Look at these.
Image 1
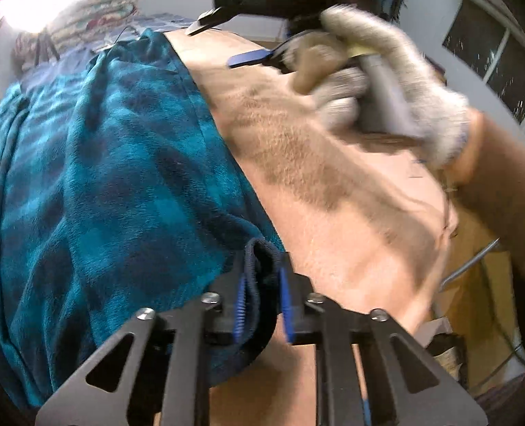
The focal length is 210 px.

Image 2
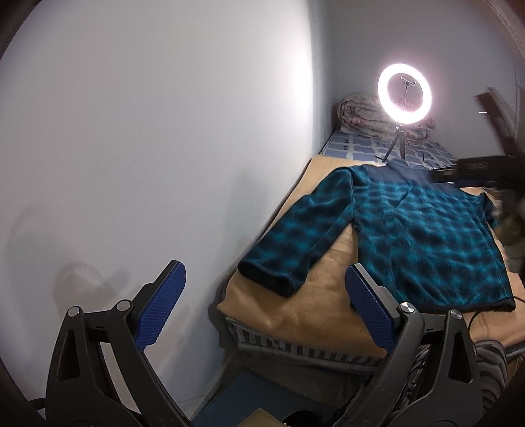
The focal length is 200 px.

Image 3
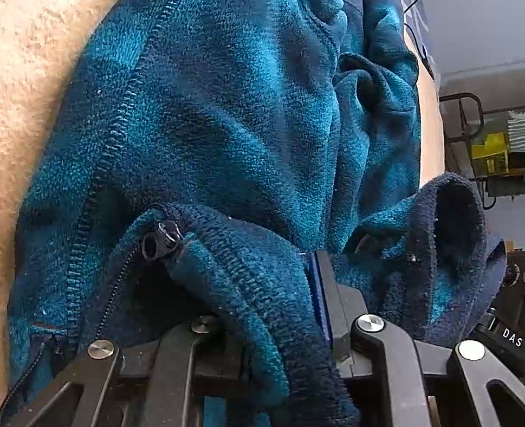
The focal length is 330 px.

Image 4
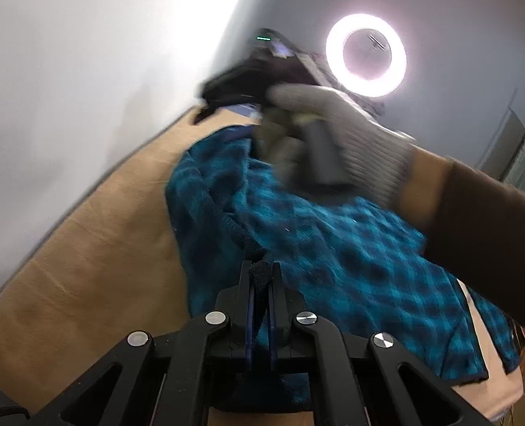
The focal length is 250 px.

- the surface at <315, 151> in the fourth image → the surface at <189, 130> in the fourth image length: 13 inches
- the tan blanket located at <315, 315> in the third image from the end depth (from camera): 11 inches
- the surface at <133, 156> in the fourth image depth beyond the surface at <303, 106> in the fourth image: 4 inches
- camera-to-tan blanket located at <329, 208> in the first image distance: 7 inches
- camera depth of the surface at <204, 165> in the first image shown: 6 inches
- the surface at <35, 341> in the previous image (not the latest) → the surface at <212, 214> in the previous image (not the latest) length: 3 inches
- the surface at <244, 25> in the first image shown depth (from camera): 52 inches
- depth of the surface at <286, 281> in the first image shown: 4 inches
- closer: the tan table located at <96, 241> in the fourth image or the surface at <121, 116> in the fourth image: the tan table located at <96, 241> in the fourth image
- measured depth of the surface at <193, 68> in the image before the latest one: 4 inches
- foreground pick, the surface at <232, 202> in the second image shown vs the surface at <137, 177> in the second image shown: the surface at <137, 177> in the second image shown
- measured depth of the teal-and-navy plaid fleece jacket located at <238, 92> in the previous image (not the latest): 5 inches
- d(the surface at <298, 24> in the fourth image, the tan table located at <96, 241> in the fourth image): 61 inches
